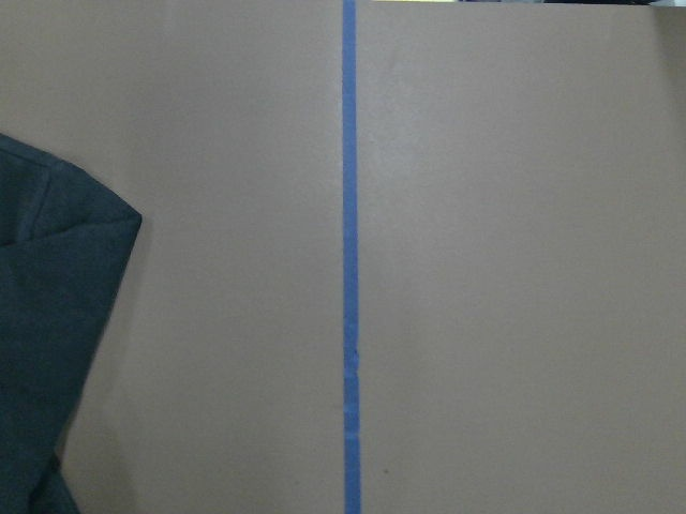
> depth from camera for the surface at column 561, row 78
Report lengths in cm.
37.9cm
> Give me the direct distance from the surface at column 561, row 75 to the surface at column 561, row 78. Report lengths in cm.
0.3cm
> Distance from the surface at column 591, row 265 to the surface at column 313, row 235 (cm)?
19.4cm
> How far away does the surface at column 235, row 54 sit from the point where this was shot (cm)?
37.0cm
